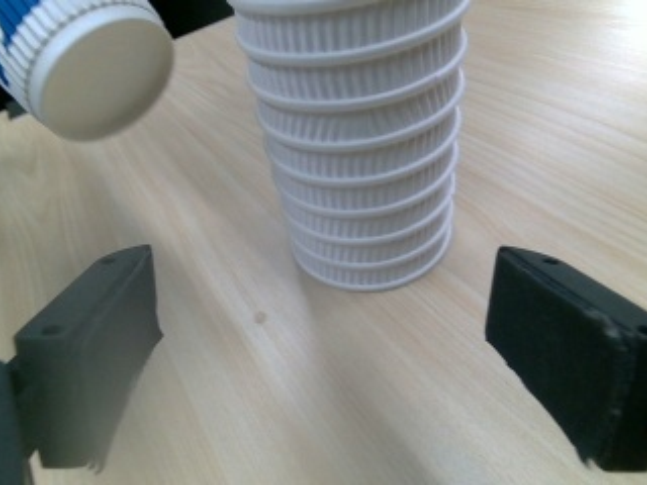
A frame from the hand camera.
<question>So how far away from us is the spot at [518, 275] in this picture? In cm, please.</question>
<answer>Approximately 9.1 centimetres.</answer>
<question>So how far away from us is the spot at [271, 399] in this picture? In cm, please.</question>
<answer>Approximately 16.7 centimetres.</answer>
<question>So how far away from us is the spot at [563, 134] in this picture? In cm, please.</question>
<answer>Approximately 25.9 centimetres.</answer>
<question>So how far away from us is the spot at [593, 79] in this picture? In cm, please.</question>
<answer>Approximately 29.4 centimetres.</answer>
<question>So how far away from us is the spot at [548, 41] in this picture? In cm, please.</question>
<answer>Approximately 34.0 centimetres.</answer>
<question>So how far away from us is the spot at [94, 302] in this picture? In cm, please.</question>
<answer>Approximately 7.0 centimetres.</answer>
